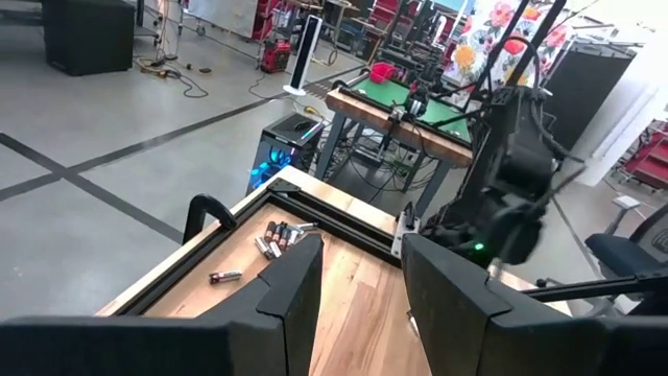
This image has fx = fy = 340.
Weighing point (77, 45) against point (73, 118) for camera distance, the nearer is point (73, 118).
Comparing how far point (583, 118) and point (138, 124) are from the camera, the farther is point (583, 118).
The depth at point (392, 48) is 9.1 feet.
